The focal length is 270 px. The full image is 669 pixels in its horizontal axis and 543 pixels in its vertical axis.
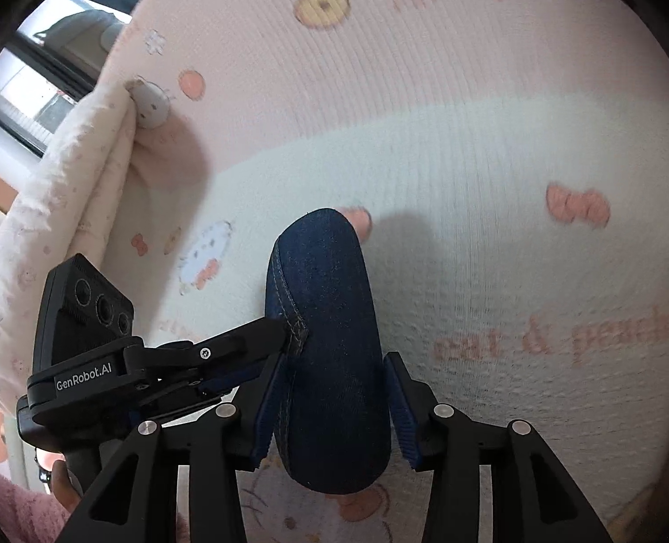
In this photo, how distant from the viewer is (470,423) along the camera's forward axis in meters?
0.067

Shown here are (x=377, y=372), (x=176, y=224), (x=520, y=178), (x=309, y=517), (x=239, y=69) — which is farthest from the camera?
(x=176, y=224)

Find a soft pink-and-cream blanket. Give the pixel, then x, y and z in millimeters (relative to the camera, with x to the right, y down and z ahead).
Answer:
(486, 134), at (142, -131, 205)

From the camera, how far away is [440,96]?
24.5cm

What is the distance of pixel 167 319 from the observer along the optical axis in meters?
0.370

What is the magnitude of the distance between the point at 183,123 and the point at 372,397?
59.3 cm

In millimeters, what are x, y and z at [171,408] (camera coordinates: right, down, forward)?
(-91, 75, 118)

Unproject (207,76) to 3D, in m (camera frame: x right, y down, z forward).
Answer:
(-0.215, -0.340, 0.341)

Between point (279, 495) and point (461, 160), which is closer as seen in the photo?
point (279, 495)

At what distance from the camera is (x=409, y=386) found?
92mm

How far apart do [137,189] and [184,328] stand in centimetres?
44.6

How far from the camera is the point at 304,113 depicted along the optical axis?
13.02 inches

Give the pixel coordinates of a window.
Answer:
(33, 90)

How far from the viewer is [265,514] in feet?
0.506

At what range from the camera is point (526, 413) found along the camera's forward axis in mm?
111

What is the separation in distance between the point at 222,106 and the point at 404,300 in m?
0.435

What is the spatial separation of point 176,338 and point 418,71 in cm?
46.3

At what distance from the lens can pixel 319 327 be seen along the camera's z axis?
0.126 meters

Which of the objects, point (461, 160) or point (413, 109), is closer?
point (461, 160)
